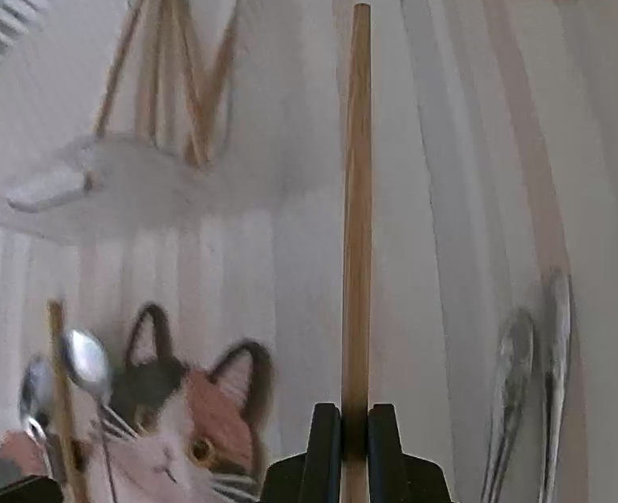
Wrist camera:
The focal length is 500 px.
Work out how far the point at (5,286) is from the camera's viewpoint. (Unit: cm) about 33.3 cm
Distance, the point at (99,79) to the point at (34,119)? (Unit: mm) about 81 mm
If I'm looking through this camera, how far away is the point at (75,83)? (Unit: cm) about 35.9 cm
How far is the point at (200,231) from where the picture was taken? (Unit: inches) about 10.6 in
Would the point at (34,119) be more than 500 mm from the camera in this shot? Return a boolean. false
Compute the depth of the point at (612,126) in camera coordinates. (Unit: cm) about 19.7 cm
